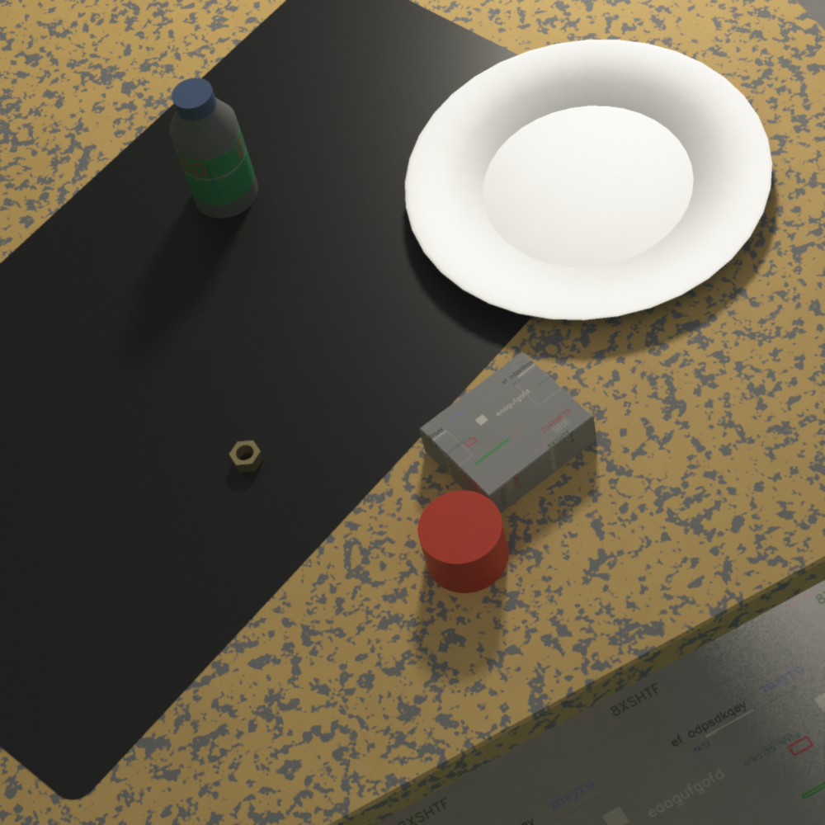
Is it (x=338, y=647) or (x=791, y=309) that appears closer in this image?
(x=338, y=647)

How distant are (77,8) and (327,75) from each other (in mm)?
241

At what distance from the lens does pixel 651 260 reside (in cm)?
142.3

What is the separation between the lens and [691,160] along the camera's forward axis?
4.836ft

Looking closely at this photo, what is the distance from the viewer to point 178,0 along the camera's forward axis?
1660mm

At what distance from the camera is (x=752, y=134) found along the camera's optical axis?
4.804 ft

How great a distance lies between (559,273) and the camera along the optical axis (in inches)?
56.30

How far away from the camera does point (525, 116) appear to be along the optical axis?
4.989 ft

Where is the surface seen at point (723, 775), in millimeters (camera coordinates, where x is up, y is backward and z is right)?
(-345, -1901, 297)

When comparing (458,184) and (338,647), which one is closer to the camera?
(338,647)

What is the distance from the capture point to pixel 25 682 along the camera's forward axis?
1.313 metres

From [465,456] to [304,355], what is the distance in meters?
0.169

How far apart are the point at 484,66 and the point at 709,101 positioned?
0.607 feet

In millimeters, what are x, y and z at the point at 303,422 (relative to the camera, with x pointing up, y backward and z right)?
(-7, -1398, -77)

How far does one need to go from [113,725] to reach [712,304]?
0.504m

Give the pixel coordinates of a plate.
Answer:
(588, 179)

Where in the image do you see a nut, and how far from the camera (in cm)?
(243, 450), 138.7 cm

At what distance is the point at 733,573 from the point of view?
128.1cm

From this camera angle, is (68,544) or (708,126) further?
(708,126)
